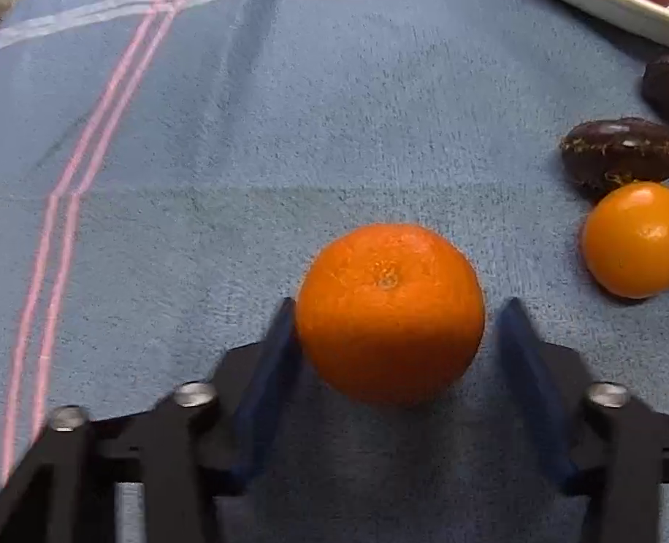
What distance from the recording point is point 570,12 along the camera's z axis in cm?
17.4

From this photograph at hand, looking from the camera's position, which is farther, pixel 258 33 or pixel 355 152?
pixel 258 33

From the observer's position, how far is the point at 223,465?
70mm

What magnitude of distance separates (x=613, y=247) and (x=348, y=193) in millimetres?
84

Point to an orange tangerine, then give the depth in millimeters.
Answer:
[390, 312], 94 millimeters

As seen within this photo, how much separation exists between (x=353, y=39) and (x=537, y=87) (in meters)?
0.08

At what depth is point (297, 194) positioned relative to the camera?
148mm

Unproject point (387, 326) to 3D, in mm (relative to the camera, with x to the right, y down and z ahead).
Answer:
(11, 12, 93)

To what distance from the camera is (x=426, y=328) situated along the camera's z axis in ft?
0.31

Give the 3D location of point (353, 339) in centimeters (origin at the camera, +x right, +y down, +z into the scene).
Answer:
(0.4, 1.4, 9.4)

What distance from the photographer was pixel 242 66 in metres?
0.18

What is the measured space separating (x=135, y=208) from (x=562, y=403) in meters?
0.15

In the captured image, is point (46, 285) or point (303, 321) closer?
point (303, 321)

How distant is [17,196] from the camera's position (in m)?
0.17

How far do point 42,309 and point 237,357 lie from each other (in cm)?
10.0

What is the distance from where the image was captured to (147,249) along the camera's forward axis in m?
0.15

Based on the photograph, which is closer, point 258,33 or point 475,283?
point 475,283

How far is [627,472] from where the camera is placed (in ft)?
0.18
